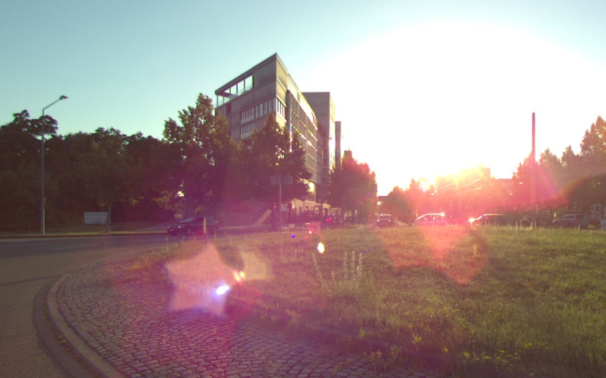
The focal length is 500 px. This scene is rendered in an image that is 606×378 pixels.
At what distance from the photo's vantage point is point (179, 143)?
50318 millimetres

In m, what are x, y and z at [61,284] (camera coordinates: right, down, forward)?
(-4.87, 1.89, 10.45)

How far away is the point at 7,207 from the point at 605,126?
7358 cm

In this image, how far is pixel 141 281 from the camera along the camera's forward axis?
10.1 metres

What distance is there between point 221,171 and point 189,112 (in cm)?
702

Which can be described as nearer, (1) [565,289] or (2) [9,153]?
(1) [565,289]

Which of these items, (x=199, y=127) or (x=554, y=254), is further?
(x=199, y=127)

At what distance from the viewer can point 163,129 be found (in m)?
51.8

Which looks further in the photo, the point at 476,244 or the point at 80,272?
the point at 476,244

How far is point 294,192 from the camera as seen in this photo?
53.5m

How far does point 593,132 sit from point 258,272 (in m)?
70.8

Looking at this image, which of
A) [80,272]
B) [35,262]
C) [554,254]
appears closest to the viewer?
[554,254]

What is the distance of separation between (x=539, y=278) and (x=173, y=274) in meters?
6.80

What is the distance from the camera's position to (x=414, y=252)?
13.0 m

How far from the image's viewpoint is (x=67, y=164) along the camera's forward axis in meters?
76.7

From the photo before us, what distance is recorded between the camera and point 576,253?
11.4m

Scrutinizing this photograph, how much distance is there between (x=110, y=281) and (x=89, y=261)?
6396mm

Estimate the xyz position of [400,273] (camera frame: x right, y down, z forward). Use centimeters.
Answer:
(187, 157, 931)

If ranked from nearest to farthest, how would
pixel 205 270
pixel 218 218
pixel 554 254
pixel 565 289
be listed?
pixel 565 289 < pixel 205 270 < pixel 554 254 < pixel 218 218

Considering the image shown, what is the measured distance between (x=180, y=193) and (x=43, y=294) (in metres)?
39.8

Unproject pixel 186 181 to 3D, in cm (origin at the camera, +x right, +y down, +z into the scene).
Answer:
(-1061, -69, 4672)

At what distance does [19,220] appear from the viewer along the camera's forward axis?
51353 millimetres

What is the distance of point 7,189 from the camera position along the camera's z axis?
2172 inches
